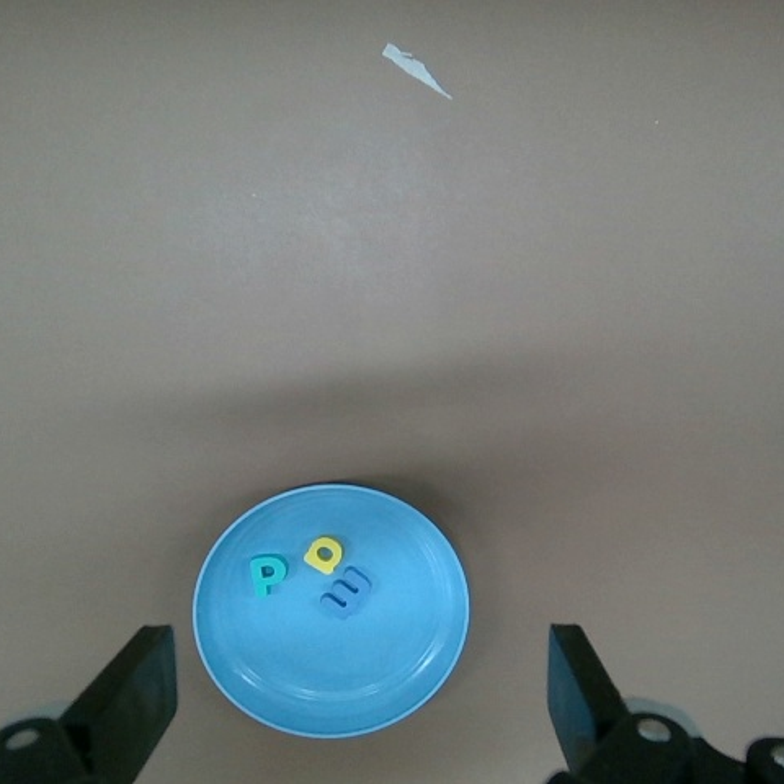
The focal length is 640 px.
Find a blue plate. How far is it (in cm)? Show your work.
Position in the image: (335, 654)
Edges: (193, 611), (469, 611)
Size in the image = 469 - 193 = 276 px
True size: about 19.8 cm
Distance from the camera = focal length * true size / size in the image = 640 * 19.8 / 276 = 45.9 cm
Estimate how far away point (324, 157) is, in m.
0.423
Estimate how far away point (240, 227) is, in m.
0.426
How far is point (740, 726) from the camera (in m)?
0.526
